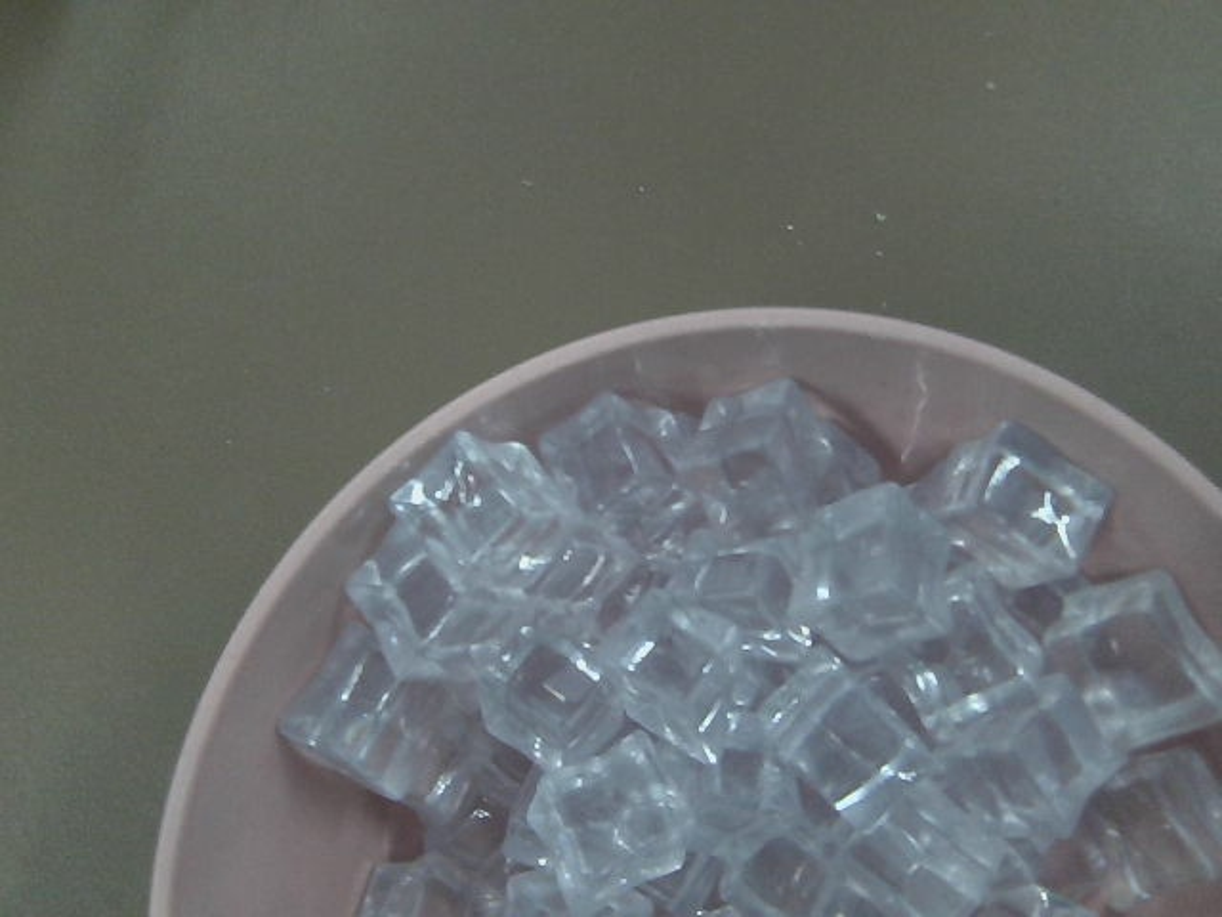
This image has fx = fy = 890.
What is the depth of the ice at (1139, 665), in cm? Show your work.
True size ≈ 3.1 cm
Endpoints: (1086, 589), (1185, 731)
Apparent size = √((1185 − 1086)² + (731 − 589)²) = 173 px
Depth = focal length × true size ÷ apparent size = 890 × 3.1 ÷ 173 = 15.9 cm
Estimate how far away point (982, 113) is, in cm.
25.2
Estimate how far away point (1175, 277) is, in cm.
24.6
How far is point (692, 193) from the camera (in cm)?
25.2
